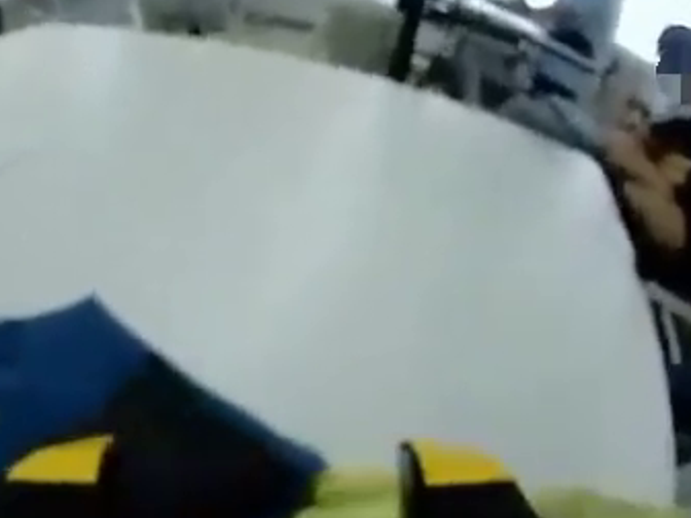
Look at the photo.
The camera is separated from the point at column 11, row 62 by 20.1 inches.
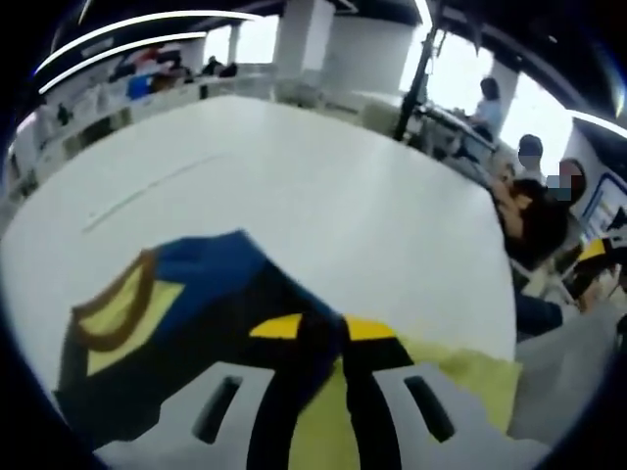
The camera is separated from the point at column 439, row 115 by 20.6 inches.
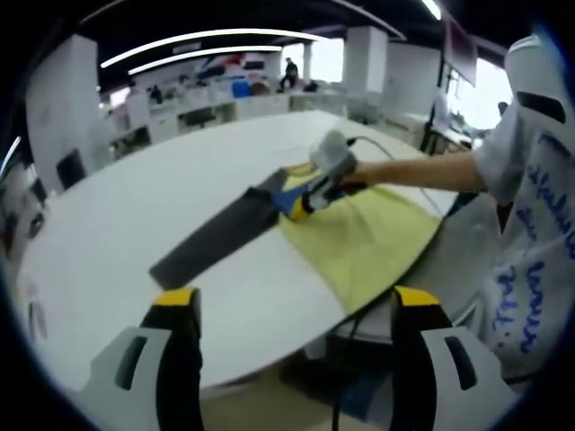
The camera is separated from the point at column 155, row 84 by 152.3 inches.
